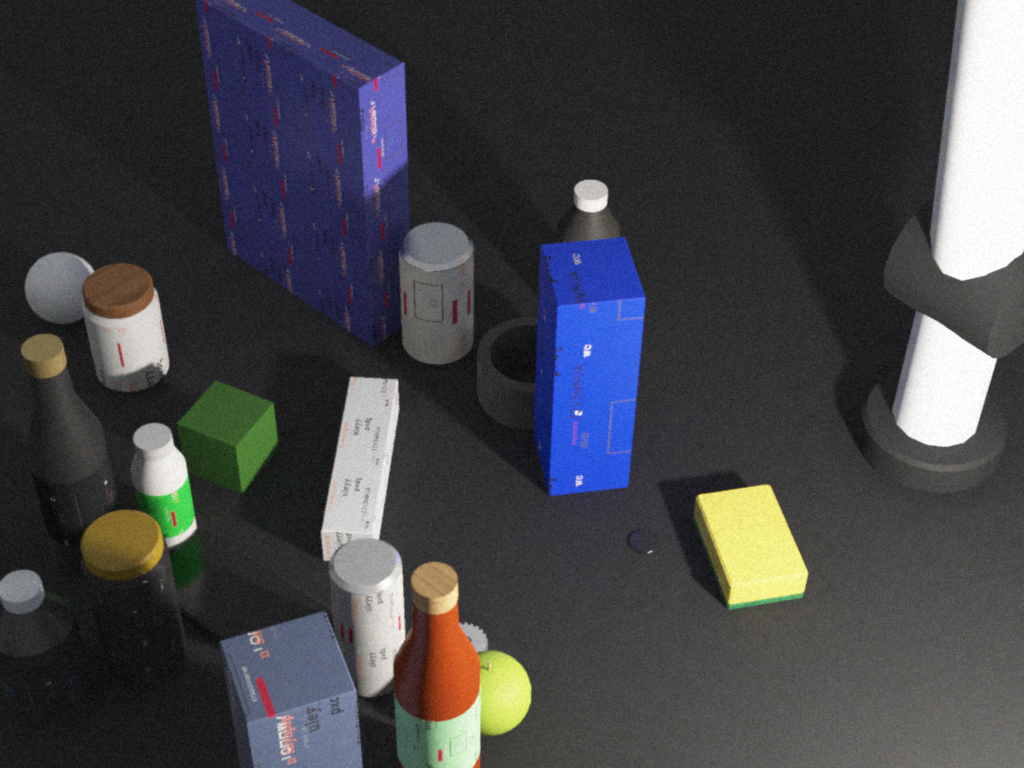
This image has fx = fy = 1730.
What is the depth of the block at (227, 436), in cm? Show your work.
Real span ≈ 8.8 cm
Edge pixels: (182, 418), (273, 454)
Span in pixels = √((273 − 182)² + (454 − 418)²) = 98 px
Distance from the camera = focal length × real span ÷ span in pixels = 1730 × 8.8 ÷ 98 = 155.3 cm
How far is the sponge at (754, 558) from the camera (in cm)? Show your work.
Real span ≈ 10.4 cm
Edge pixels: (728, 490), (771, 602)
Span in pixels = √((771 − 728)² + (602 − 490)²) = 120 px
Distance from the camera = focal length × real span ÷ span in pixels = 1730 × 10.4 ÷ 120 = 149.9 cm
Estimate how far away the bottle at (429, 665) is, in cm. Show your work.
Real span ≈ 5.8 cm
Edge pixels: (393, 665), (479, 665)
Span in pixels = 479 − 393 = 86 px
Distance from the camera = focal length × real span ÷ span in pixels = 1730 × 5.8 ÷ 86 = 116.7 cm
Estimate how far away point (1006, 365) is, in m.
1.611
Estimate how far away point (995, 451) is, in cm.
148.7
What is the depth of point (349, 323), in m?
1.622
